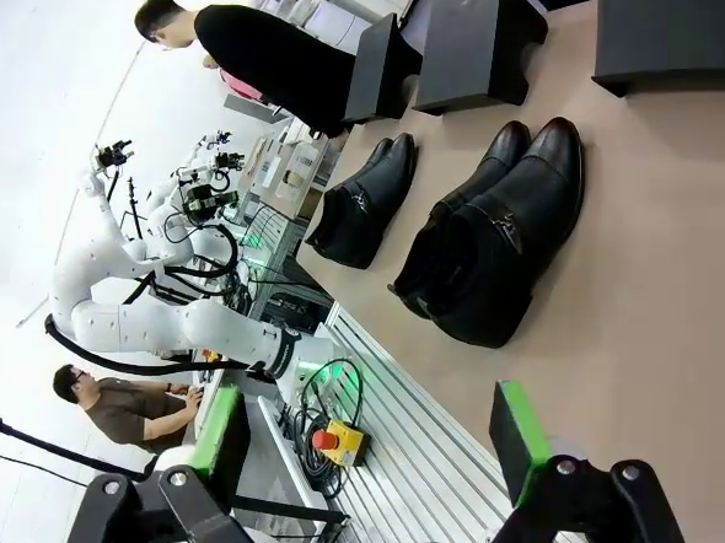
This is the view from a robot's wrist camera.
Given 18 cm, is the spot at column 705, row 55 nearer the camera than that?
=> no
